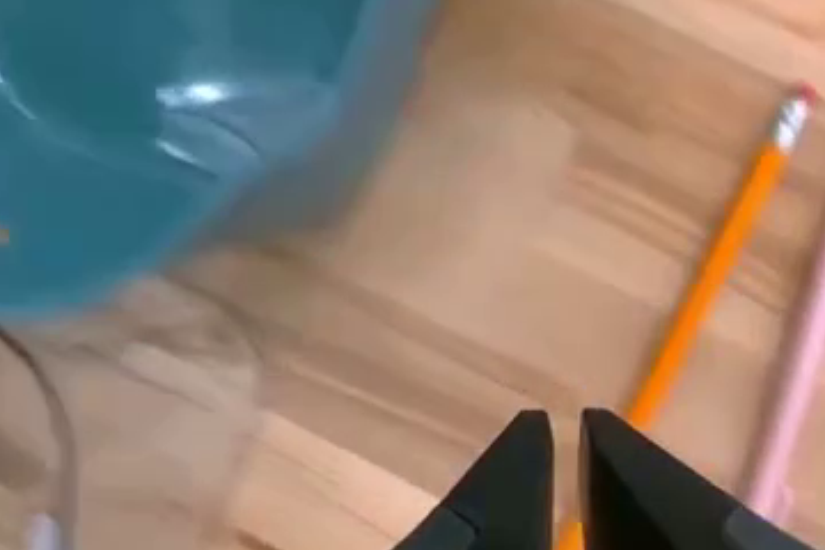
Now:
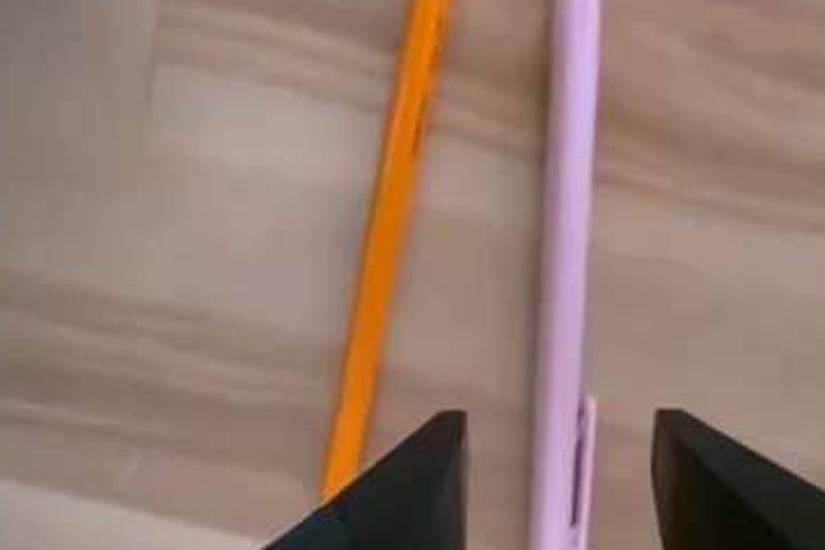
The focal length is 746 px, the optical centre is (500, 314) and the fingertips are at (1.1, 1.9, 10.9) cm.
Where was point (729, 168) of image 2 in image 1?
out of view
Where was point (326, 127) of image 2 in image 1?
[651, 265]
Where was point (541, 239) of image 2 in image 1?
[780, 372]
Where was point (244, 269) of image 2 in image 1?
[570, 346]
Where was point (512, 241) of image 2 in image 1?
[758, 369]
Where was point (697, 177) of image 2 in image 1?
out of view
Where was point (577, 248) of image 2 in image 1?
[805, 384]
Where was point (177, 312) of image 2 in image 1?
[516, 364]
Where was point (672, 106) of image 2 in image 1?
out of view
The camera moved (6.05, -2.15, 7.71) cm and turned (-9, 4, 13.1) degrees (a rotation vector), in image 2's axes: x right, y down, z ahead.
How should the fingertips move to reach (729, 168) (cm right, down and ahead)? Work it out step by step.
Same point in image 1: out of view, so can't triangulate
Depth ≈ 15.3 cm
Right of the camera = (x - centre x) × depth / focal length = (729 - 500) × 15.3 / 746 = 4.7 cm
Down from the camera = (y - centre y) × depth / focal length = (168 - 314) × 15.3 / 746 = -3.0 cm
Offset = (right, down, depth) - fingertips = (4.7, -3.0, 15.3) - (1.1, 1.9, 10.9) = (3.6, -4.9, 4.4) cm
Between the fingers? no
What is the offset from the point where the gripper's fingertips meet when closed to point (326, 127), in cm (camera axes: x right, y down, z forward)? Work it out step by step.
Same point in image 1: (651, 265)
Lens distortion: small
Without the rotation = (651, 265) rotated by (9, -4, -13.1) degrees = (572, 119)
Shift in x = 572 - 326 = 246 px
Pixels from centre = 572 - 500 = 72 px
Depth = (focal length × move right - pixels from centre × move ahead) / shift = (746 × 6.05 - 72 × 7.71) / 246 = (4513.3 - 555.12) / 246 = 3958.18 / 246 = 16.1 cm
Right of the camera = (x - centre x) × depth / focal length = (326 - 500) × 16.1 / 746 = -3.8 cm
Down from the camera = (y - centre y) × depth / focal length = (127 - 314) × 16.1 / 746 = -4.0 cm
Offset = (right, down, depth) - fingertips = (-3.8, -4.0, 16.1) - (1.1, 1.9, 10.9) = (-4.9, -5.9, 5.2) cm
Between the fingers? no
